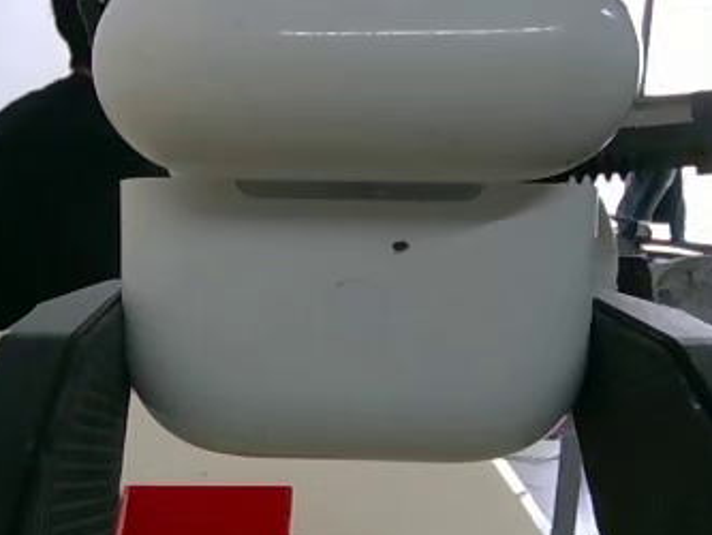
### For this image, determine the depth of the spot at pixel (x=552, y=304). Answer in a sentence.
From where the picture was taken, the spot at pixel (x=552, y=304) is about 8.7 centimetres away.

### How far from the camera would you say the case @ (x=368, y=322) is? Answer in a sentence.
Seen from the camera, the case @ (x=368, y=322) lies at a depth of 8.7 centimetres.

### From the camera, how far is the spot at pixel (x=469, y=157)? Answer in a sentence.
The camera sees the spot at pixel (x=469, y=157) at a depth of 7.9 centimetres.

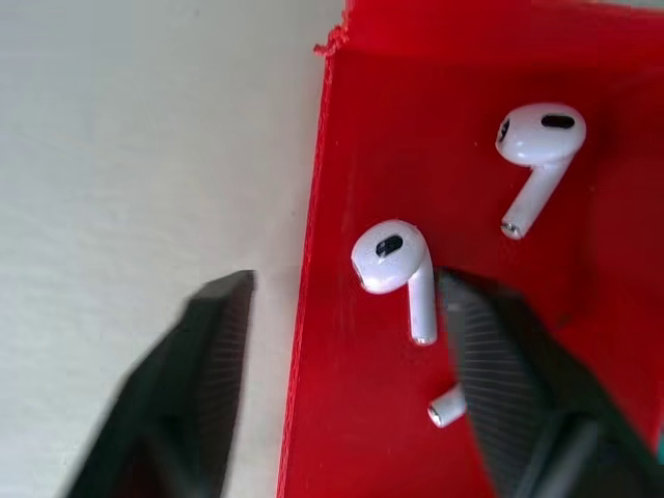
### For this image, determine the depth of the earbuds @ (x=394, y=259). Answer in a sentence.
From where the picture was taken, the earbuds @ (x=394, y=259) is about 9.7 centimetres away.

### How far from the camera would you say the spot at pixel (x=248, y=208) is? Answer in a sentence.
Seen from the camera, the spot at pixel (x=248, y=208) lies at a depth of 11.3 centimetres.

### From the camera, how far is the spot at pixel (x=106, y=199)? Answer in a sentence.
The camera sees the spot at pixel (x=106, y=199) at a depth of 11.3 centimetres.

